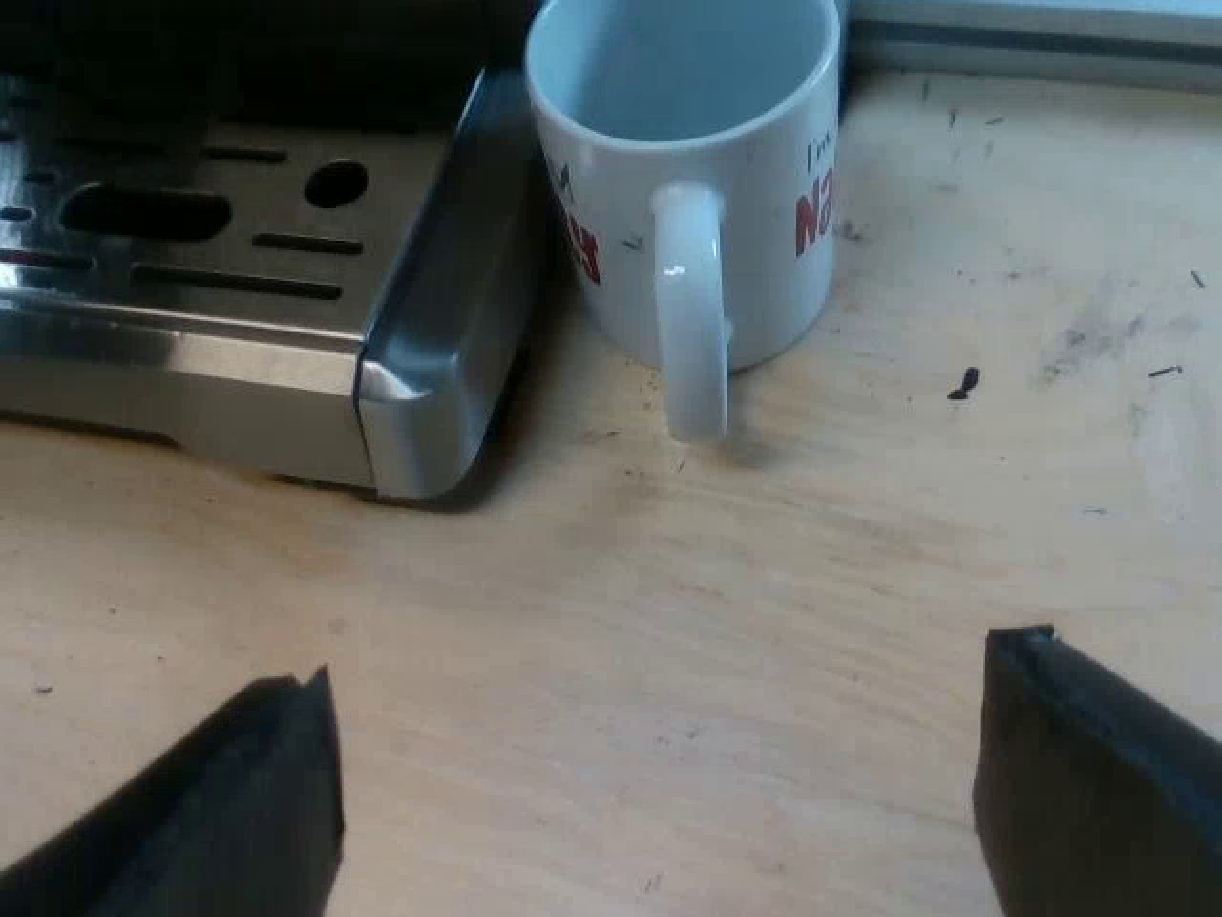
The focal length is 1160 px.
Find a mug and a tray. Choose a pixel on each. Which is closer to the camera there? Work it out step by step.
Mug: at (688, 191), depth ≈ 29.3 cm
Tray: at (230, 287), depth ≈ 33.3 cm
Depths: 29.3 < 33.3
Closer to the camera: mug
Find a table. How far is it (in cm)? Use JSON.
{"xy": [573, 593], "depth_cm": 33.0}
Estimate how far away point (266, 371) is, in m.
0.316
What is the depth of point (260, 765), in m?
0.093
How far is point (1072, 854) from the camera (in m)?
0.093
